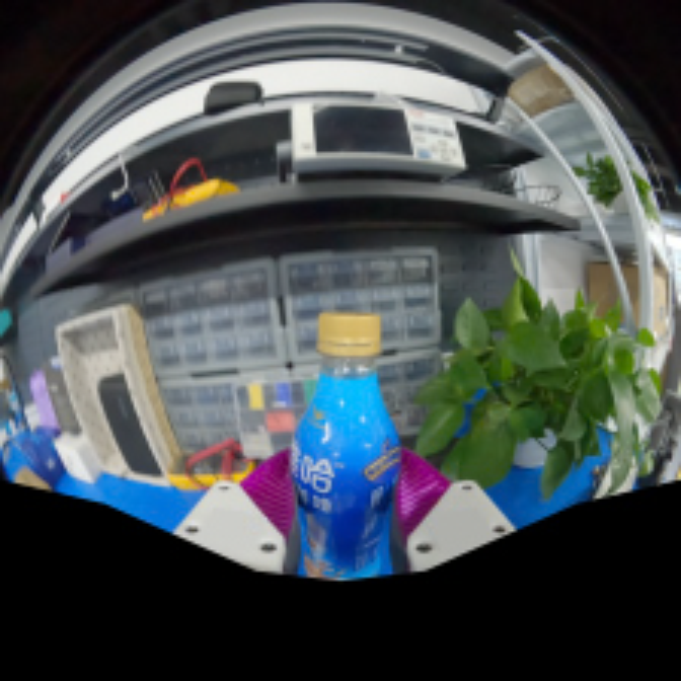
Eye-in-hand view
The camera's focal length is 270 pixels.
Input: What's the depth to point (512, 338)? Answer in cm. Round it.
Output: approx. 28 cm
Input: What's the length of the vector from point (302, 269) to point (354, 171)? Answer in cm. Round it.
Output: approx. 19 cm
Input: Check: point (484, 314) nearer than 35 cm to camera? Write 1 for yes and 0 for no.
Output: 0
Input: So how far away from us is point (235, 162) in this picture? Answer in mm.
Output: approx. 491 mm
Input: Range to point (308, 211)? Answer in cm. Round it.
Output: approx. 35 cm
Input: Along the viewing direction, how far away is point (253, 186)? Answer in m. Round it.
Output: approx. 0.52 m
